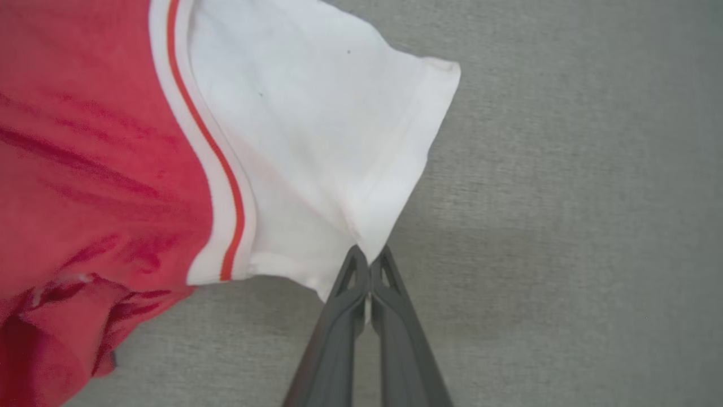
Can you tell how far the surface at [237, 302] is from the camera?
0.120 meters.
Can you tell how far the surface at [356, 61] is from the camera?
0.128 meters.
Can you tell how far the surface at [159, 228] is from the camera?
0.110 meters.
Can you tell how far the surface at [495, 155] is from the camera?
0.143 meters.
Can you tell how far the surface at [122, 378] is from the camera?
0.114 meters.
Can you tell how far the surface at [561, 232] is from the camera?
0.142 meters.
